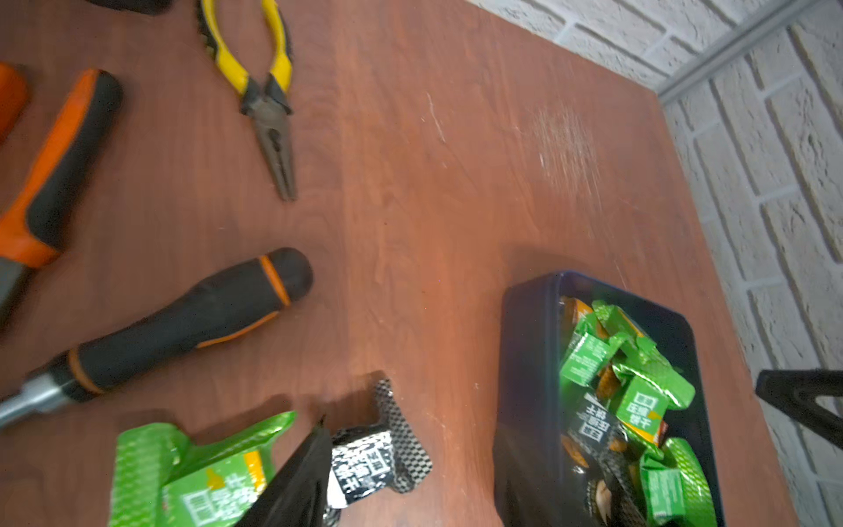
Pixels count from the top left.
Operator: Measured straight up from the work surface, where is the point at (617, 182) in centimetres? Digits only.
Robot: 0.0
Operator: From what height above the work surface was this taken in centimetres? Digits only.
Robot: 21.3
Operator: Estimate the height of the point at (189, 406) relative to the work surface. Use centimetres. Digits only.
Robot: 0.0
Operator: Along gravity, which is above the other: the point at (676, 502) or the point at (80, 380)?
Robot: point at (676, 502)
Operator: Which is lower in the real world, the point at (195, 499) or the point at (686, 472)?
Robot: point at (195, 499)
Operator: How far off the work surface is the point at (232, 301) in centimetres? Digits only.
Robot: 3.3
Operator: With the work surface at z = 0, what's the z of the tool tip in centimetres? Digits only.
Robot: 11.7
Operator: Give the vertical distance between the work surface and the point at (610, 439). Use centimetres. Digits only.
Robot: 3.4
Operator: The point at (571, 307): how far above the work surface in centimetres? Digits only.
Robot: 2.8
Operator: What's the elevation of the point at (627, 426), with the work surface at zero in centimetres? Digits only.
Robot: 3.9
